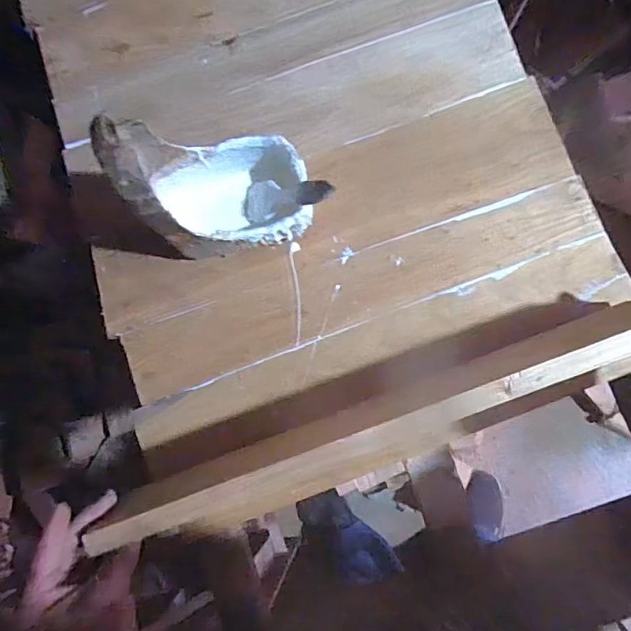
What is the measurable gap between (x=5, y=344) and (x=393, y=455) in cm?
115.2

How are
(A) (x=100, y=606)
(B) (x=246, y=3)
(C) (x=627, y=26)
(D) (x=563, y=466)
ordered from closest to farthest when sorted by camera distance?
(A) (x=100, y=606) → (B) (x=246, y=3) → (C) (x=627, y=26) → (D) (x=563, y=466)

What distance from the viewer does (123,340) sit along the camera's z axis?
564mm

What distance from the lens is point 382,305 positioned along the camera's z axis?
0.542 m

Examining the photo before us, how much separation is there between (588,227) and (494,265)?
0.110 meters

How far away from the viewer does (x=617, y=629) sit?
1.636 feet

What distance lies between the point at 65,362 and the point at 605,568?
4.181 feet

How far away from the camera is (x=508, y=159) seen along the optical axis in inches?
21.94

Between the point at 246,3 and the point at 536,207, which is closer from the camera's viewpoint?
the point at 536,207

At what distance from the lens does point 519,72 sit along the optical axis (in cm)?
56.9

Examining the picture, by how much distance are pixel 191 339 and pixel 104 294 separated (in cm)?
11.8

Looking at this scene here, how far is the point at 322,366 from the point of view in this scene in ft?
1.785

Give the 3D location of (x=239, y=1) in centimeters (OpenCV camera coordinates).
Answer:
(-9.5, -39.1, 61.0)

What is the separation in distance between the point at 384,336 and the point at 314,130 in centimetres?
26.1

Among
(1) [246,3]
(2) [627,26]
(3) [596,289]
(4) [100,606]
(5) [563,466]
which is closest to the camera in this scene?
(4) [100,606]

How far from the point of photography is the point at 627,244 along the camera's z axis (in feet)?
3.581

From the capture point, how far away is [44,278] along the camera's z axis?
118.9 centimetres

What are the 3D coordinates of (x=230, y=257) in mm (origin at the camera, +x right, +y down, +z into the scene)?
(-97, -67, 562)

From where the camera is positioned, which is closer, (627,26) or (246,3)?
(246,3)

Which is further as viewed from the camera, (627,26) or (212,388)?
(627,26)

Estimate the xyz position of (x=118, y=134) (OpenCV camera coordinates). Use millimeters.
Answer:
(-151, -138, 375)

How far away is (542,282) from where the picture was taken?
535mm

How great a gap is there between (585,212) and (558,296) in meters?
0.101
